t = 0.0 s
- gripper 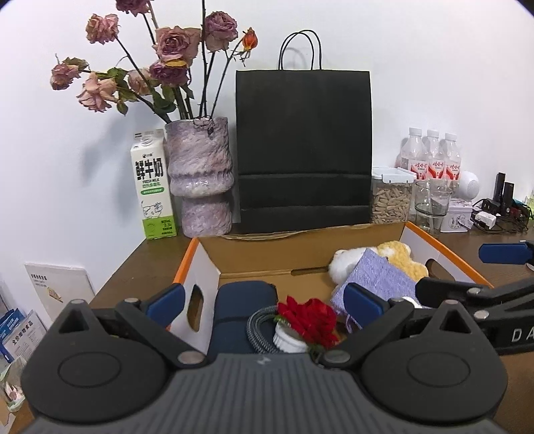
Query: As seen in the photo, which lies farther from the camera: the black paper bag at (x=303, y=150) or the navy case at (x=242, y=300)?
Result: The black paper bag
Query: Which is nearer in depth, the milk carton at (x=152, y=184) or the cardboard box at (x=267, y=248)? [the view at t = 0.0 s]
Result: The cardboard box
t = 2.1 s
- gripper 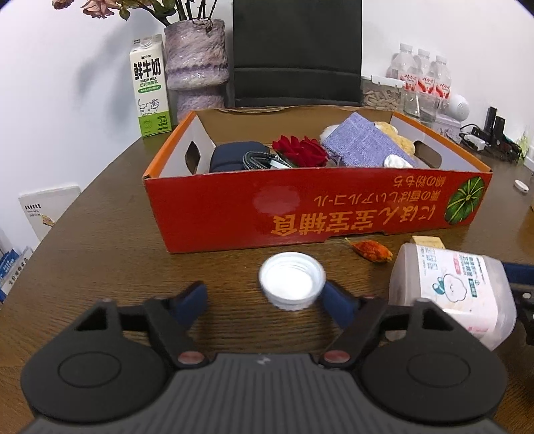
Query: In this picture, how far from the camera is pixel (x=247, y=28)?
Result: 36.5 cm
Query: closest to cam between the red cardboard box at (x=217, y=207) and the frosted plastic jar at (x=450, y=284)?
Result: The frosted plastic jar
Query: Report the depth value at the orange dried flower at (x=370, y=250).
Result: 18.2 cm
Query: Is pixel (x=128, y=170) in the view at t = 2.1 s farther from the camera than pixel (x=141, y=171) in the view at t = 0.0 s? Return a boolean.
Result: False
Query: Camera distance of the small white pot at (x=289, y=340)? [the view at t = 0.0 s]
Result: 19.1 cm
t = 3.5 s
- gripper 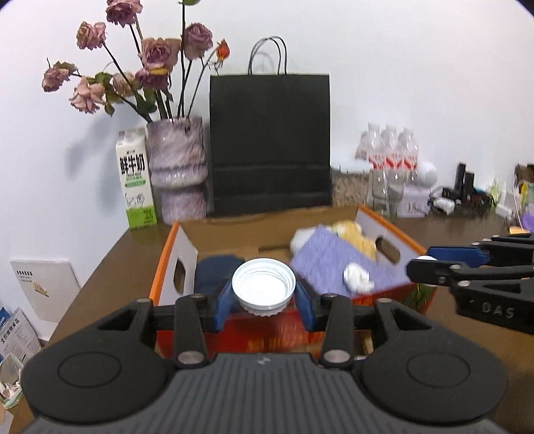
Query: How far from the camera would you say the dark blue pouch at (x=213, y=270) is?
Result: 32.5 cm
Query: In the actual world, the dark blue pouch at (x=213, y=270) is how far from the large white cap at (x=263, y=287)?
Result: 19.1 cm
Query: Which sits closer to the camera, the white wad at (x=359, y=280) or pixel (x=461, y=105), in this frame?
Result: The white wad at (x=359, y=280)
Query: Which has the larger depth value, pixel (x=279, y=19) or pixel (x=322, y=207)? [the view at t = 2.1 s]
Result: Pixel (x=279, y=19)
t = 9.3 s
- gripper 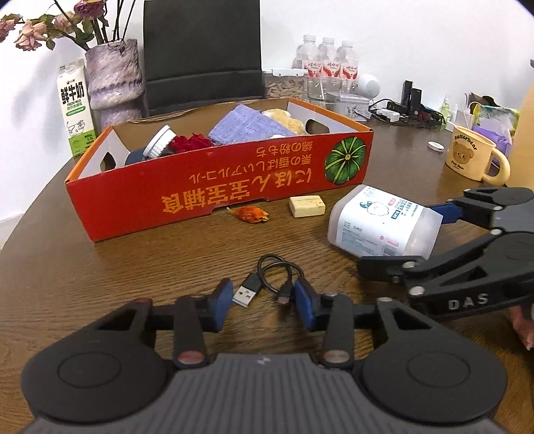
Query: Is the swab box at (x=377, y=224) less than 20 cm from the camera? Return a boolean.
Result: True
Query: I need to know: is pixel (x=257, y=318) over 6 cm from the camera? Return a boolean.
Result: True
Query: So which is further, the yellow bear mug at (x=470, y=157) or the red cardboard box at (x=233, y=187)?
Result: The yellow bear mug
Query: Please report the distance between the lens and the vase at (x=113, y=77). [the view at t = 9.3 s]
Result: 37.9 cm
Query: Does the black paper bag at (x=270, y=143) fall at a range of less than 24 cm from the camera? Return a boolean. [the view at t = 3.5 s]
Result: False
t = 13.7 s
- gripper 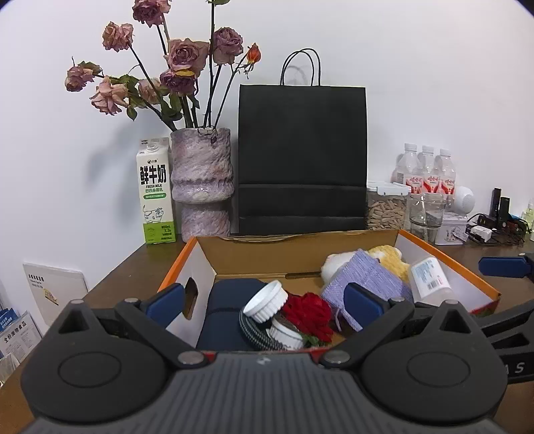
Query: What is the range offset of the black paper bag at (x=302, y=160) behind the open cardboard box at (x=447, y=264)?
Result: 21.6 cm
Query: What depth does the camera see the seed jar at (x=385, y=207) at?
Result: 48.2 cm
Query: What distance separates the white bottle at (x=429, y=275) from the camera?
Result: 21.3 cm
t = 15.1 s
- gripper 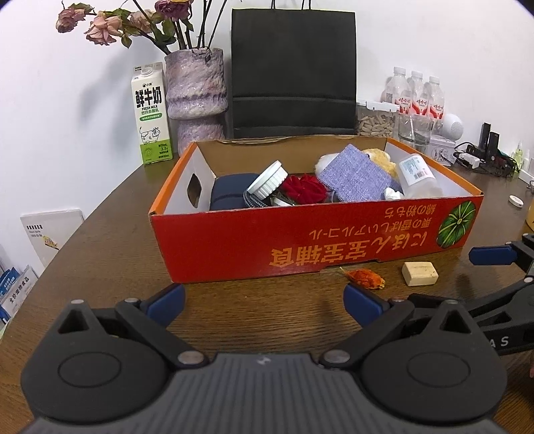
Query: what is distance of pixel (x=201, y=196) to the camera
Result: 29.3 cm
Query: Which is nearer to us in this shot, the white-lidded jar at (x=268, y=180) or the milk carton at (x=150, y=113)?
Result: The white-lidded jar
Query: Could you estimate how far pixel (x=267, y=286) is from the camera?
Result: 20.5 cm
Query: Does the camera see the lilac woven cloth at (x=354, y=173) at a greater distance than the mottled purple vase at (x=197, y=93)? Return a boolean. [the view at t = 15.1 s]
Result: False
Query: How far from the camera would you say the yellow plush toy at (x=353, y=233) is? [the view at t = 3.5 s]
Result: 36.8 cm
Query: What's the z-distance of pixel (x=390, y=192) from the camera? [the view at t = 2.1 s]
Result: 17.6 cm
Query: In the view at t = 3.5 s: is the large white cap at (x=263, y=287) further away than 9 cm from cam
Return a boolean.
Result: True
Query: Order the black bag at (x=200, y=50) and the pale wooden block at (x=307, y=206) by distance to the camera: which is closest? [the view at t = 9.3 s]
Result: The pale wooden block
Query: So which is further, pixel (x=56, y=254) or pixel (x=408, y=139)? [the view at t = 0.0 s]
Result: Pixel (x=56, y=254)
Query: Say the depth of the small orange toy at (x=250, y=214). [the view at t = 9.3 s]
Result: 23.0 cm
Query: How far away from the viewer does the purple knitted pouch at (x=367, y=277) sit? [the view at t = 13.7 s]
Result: 24.7 cm
